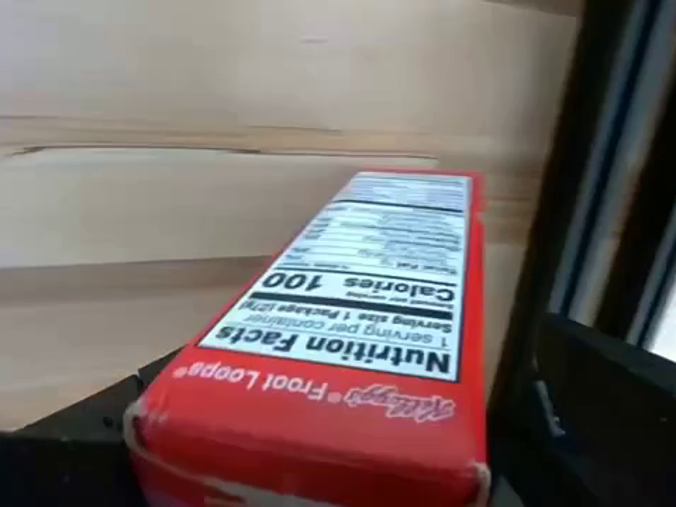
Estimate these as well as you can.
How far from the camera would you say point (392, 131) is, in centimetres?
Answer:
Estimated at 15.9 cm.
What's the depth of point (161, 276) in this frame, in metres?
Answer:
Somewhere near 0.155 m.
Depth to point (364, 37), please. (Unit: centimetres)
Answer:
I'd say 14.3 cm.
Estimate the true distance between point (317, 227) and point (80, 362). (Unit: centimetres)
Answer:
Somewhere around 10.7 cm.
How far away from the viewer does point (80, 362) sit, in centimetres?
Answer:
I'd estimate 15.8 cm.
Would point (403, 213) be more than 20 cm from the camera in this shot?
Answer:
Nope
